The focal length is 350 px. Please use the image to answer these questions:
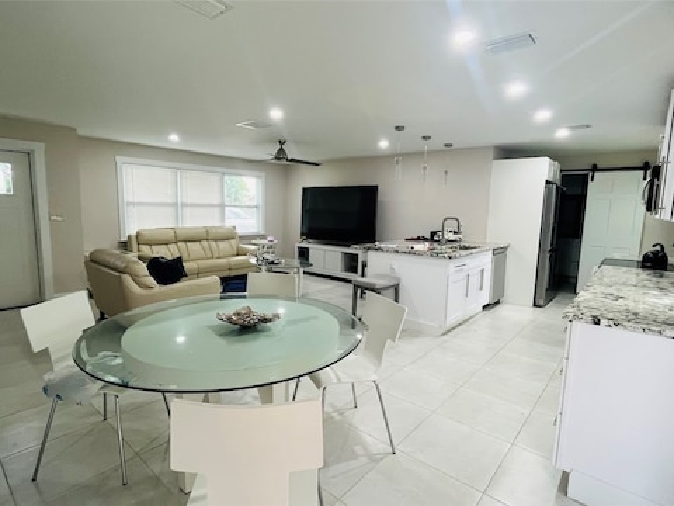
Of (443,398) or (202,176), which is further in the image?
(202,176)

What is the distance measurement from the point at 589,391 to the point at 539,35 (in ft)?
6.18

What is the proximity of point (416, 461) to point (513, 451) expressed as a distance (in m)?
0.59

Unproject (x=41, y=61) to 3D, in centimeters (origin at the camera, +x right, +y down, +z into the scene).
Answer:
(-213, -138, 249)

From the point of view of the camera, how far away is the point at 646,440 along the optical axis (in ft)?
4.84

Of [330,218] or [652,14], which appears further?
[330,218]

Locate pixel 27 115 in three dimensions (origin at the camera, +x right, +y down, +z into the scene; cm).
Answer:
(-363, -160, 406)

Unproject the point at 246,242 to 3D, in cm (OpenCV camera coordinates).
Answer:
(-196, -22, 747)

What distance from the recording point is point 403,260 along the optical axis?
13.3ft

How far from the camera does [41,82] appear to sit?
2914 millimetres

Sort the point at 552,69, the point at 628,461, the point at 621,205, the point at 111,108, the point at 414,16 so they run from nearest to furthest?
the point at 628,461 < the point at 414,16 < the point at 552,69 < the point at 111,108 < the point at 621,205

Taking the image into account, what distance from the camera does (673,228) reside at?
5.11 metres

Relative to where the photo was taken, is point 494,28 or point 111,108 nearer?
point 494,28

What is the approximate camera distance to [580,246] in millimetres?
5849

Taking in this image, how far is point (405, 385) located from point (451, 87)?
2402mm

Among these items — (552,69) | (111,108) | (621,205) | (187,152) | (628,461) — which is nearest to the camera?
(628,461)

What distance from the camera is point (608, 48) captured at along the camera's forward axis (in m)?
2.07

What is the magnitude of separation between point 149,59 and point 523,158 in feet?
16.7

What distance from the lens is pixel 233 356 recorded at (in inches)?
60.0

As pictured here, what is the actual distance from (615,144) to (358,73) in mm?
4397

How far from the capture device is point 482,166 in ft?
17.3

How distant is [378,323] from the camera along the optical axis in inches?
85.3

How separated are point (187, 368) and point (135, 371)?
0.65 ft
